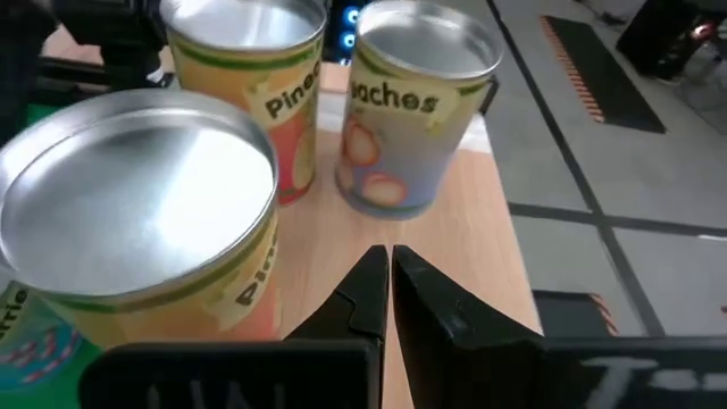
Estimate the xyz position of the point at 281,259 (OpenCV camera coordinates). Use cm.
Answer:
(-4.2, 3.0, 19.6)

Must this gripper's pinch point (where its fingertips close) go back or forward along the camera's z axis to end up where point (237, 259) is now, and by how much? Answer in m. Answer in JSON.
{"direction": "back", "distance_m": 0.022}

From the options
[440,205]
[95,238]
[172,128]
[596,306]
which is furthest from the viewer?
[596,306]

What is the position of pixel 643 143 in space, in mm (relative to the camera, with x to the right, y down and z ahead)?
(1649, -344, 2134)

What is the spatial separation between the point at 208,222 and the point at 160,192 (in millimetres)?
17

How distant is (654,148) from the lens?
6.932 feet

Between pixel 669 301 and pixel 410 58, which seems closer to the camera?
pixel 410 58

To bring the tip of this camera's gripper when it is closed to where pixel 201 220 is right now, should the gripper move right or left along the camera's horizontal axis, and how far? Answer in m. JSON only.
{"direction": "left", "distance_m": 0.048}

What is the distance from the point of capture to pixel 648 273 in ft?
4.891

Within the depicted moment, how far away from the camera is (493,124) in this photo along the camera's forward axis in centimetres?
203.3

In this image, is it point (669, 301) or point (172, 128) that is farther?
point (669, 301)

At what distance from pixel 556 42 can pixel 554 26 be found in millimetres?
323

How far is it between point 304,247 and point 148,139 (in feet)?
0.370

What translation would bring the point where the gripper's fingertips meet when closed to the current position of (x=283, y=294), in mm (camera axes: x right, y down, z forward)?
(-49, 27, 75)

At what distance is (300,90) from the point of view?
6.47 inches

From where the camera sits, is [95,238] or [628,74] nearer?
[95,238]

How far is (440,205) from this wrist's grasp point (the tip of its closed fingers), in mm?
136

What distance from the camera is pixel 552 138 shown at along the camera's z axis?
2033 millimetres

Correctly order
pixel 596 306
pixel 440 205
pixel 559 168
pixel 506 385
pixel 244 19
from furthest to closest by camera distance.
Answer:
1. pixel 559 168
2. pixel 596 306
3. pixel 440 205
4. pixel 244 19
5. pixel 506 385

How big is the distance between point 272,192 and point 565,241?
1696mm

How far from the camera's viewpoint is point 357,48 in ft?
0.540

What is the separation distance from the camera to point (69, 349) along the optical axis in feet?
0.901

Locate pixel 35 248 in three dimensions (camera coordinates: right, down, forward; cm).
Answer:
(-7.0, 1.0, 7.9)

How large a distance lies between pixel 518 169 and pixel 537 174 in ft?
0.317

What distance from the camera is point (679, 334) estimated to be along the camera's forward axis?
1325 mm

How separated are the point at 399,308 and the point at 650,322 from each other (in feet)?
5.534

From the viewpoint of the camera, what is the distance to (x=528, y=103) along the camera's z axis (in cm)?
223.8
